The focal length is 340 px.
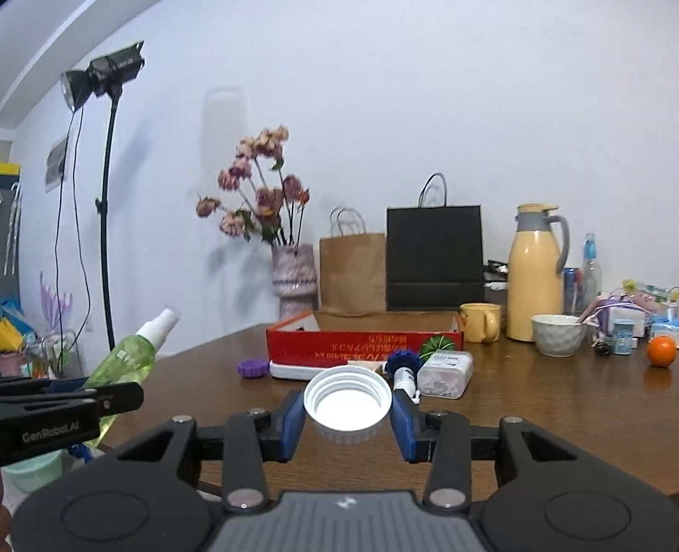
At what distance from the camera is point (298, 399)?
123 millimetres

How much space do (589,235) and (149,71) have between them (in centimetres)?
194.4

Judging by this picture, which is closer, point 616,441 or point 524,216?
point 616,441

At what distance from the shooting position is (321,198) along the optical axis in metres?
1.055

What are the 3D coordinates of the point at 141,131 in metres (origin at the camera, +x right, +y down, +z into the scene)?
(-0.910, -0.697, 1.307)

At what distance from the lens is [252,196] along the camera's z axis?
112.2 centimetres

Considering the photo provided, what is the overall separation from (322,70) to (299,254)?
26.09 inches

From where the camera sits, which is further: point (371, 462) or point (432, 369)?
point (432, 369)

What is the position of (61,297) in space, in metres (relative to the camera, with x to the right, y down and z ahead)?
(-1.683, 0.068, 1.582)

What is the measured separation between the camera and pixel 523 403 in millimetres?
369

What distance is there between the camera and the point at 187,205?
122.3 centimetres

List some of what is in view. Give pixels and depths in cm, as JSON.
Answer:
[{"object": "white cap", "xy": [347, 410], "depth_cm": 12.8}, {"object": "red box", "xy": [361, 345], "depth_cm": 53.4}]

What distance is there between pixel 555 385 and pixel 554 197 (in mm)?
657

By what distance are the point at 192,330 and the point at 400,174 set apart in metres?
0.939

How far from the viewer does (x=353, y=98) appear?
3.319 ft

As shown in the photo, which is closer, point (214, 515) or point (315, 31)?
point (214, 515)

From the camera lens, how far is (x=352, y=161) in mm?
1021

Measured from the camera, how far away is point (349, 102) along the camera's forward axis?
101.6 cm
